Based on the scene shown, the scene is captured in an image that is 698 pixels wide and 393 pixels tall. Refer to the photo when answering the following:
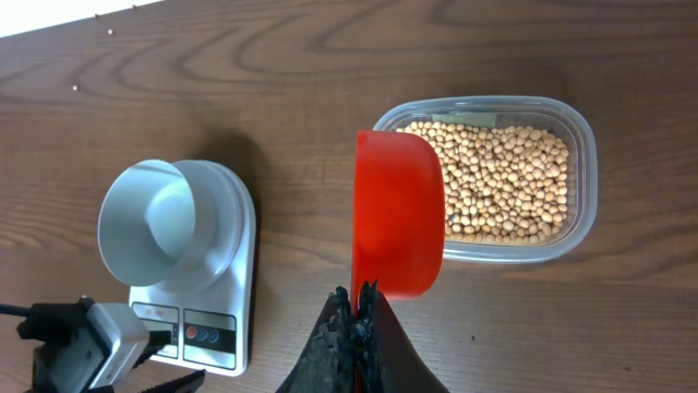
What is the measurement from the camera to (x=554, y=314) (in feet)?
0.946

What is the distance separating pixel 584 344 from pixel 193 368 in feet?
1.243

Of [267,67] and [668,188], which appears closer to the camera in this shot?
[668,188]

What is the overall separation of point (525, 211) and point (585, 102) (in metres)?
0.128

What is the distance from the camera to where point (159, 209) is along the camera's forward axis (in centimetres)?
38.2

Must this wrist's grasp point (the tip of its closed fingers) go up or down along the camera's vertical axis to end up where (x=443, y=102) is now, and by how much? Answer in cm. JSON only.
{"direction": "up", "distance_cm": 10.6}

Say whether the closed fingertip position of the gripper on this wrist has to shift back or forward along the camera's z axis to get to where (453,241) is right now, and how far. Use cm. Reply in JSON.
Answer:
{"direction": "forward", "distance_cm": 16.9}

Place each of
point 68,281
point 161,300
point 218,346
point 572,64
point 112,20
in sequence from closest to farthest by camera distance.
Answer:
point 572,64
point 218,346
point 161,300
point 68,281
point 112,20

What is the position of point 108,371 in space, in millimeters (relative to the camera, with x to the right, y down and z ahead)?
(-169, 126, 249)

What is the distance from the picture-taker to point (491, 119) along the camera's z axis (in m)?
0.274

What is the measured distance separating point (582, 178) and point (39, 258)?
0.648 meters

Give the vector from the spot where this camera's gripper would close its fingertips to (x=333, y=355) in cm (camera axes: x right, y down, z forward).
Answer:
(-0.2, -0.4, -2.7)

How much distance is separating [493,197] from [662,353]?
6.72 inches

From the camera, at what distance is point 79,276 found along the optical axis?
1.510 ft

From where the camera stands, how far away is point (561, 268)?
0.959ft

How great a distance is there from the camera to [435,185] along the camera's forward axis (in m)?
0.114

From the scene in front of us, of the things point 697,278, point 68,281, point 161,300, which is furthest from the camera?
point 68,281

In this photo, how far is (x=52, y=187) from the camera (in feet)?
1.651

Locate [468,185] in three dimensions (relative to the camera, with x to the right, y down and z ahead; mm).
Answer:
(96, -7, 277)

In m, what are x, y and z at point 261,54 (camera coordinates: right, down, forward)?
(-0.101, -0.168, 0.423)

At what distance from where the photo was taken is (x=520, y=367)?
0.951ft

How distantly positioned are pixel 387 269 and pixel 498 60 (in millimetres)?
304

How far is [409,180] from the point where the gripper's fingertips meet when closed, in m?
0.047

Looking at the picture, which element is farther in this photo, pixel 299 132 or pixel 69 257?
pixel 69 257

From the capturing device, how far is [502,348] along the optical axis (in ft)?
0.972

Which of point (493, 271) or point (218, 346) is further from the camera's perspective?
point (218, 346)

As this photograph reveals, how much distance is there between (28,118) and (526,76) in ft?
2.284
